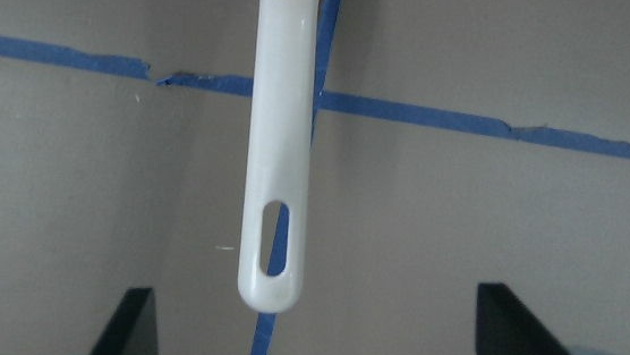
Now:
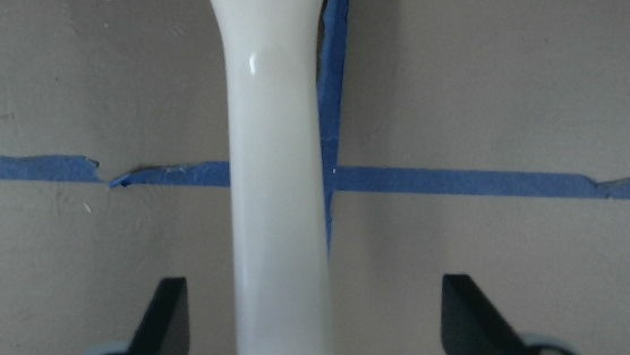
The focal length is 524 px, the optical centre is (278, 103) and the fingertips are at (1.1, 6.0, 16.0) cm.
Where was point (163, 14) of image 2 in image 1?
out of view
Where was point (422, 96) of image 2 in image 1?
[390, 46]
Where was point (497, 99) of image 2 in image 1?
[445, 54]
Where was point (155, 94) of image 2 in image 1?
[198, 20]
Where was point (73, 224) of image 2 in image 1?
[124, 109]
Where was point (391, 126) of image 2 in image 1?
[366, 65]
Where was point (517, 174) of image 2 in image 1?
[453, 113]
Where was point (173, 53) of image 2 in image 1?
out of view
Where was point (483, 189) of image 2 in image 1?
[427, 121]
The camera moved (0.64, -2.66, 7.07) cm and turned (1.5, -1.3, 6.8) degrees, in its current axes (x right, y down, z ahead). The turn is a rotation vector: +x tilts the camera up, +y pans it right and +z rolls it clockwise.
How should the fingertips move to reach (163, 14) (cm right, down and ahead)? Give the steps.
Match in image 1: out of view, so can't triangulate
Depth ≈ 18.3 cm
Right of the camera = (x - centre x) × depth / focal length = (163 - 278) × 18.3 / 524 = -4.0 cm
Down from the camera = (y - centre y) × depth / focal length = (14 - 103) × 18.3 / 524 = -3.1 cm
Offset = (right, down, depth) - fingertips = (-4.0, -3.1, 18.3) - (1.1, 6.0, 16.0) = (-5.1, -9.1, 2.3) cm
Would closing now pinch that exact spot? no
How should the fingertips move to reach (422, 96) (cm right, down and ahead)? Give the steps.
Match in image 1: (390, 46)
Lens distortion: small
With the camera's turn undone = (390, 46) rotated by (-1.5, 1.3, -6.8) degrees = (395, 46)
Shift in y = 46 - 96 = -50 px
Pixels from centre = 46 - 103 = -57 px
Depth = (focal length × move down - pixels from centre × move ahead) / shift = (524 × (-2.66) - (-57) × 7.07) / (-50) = (-1393.84 - (-402.99)) / (-50) = -990.85 / (-50) = 19.8 cm
Right of the camera = (x - centre x) × depth / focal length = (422 - 278) × 19.8 / 524 = 5.4 cm
Down from the camera = (y - centre y) × depth / focal length = (96 - 103) × 19.8 / 524 = -0.3 cm
Offset = (right, down, depth) - fingertips = (5.4, -0.3, 19.8) - (1.1, 6.0, 16.0) = (4.3, -6.3, 3.8) cm
Would closing now pinch that exact spot? no
